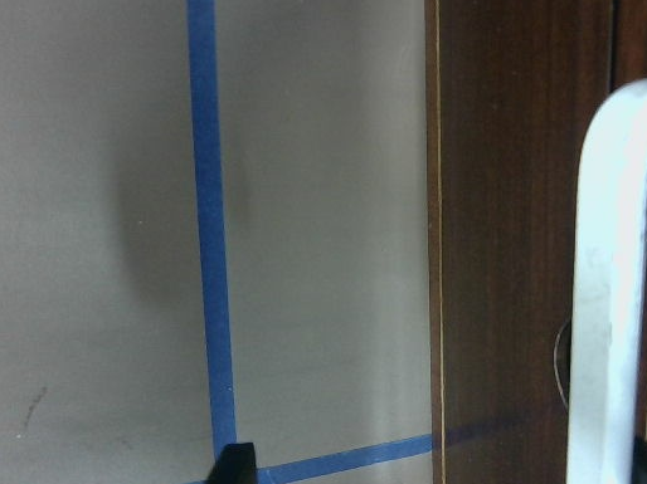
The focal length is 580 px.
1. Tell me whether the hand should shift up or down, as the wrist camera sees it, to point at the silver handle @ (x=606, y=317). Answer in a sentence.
Judging by the wrist camera, the tool tip reaches alignment with the silver handle @ (x=606, y=317) by moving up.
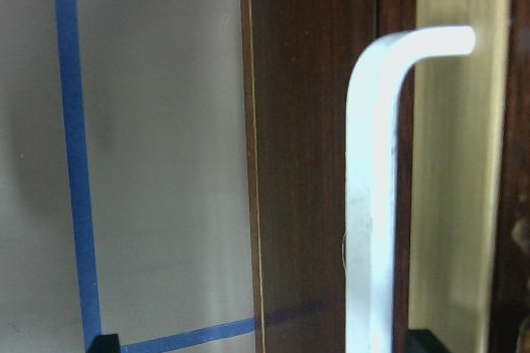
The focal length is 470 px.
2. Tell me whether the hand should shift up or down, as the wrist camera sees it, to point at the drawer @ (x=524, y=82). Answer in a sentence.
Judging by the wrist camera, the tool tip reaches alignment with the drawer @ (x=524, y=82) by moving up.
